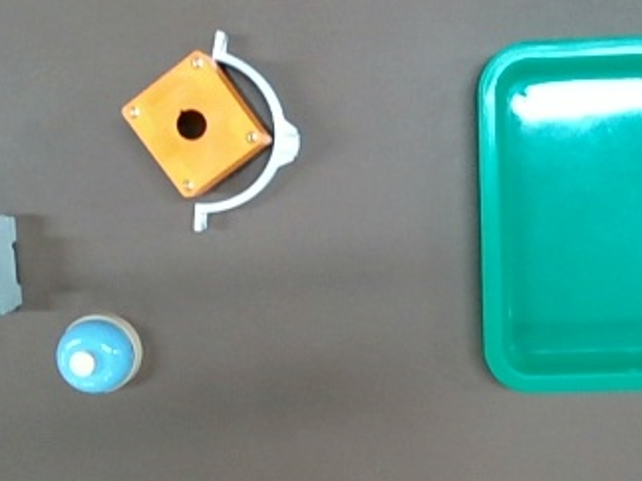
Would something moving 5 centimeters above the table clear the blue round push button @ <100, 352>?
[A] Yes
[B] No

A

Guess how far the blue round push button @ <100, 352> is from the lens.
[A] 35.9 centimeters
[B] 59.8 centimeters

B

